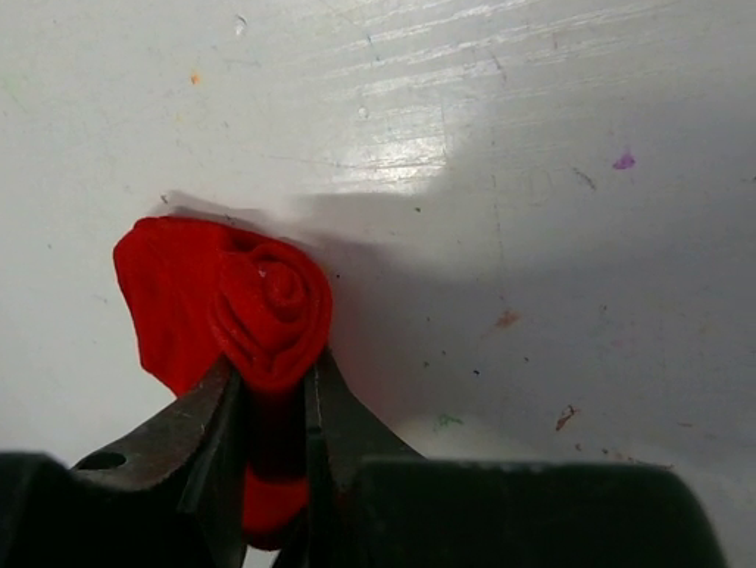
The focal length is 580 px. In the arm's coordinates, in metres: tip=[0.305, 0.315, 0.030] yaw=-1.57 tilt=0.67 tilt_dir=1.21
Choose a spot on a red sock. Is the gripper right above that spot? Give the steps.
Red sock: pixel (266, 303)
Spot straight below the gripper: (319, 319)
Error right in the picture: about 0.000 m
Error up in the picture: about 0.020 m
Picture right, in the arm's axes = (cos(yaw), sin(yaw)) = (cos(-1.57), sin(-1.57)) = (0.001, -1.000)
Picture up, in the arm's axes = (-sin(yaw), cos(yaw)) = (1.000, 0.001)
Move = error right * picture right + error up * picture up = 0.000 * (0.001, -1.000) + 0.020 * (1.000, 0.001) = (0.020, 0.000) m
Goal = tip + move = (0.305, 0.315) + (0.020, 0.000) = (0.325, 0.315) m
Length of the move = sqrt(0.020^2 + 0.000^2) = 0.02000 m
Lined up (within 0.02 m)? 0.02000 >= 0.02, so no
